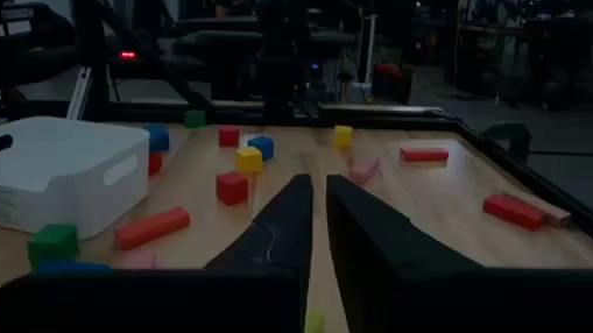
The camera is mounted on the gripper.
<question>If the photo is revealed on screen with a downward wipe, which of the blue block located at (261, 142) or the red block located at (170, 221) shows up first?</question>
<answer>the blue block</answer>
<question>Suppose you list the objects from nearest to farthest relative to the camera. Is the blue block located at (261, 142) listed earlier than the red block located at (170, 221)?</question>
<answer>no</answer>
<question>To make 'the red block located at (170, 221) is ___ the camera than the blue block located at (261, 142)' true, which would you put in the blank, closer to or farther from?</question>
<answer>closer to</answer>
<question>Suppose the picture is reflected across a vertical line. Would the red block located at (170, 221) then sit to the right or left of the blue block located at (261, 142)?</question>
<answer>right</answer>
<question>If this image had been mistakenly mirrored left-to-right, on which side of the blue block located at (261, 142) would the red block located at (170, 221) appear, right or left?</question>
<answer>right</answer>
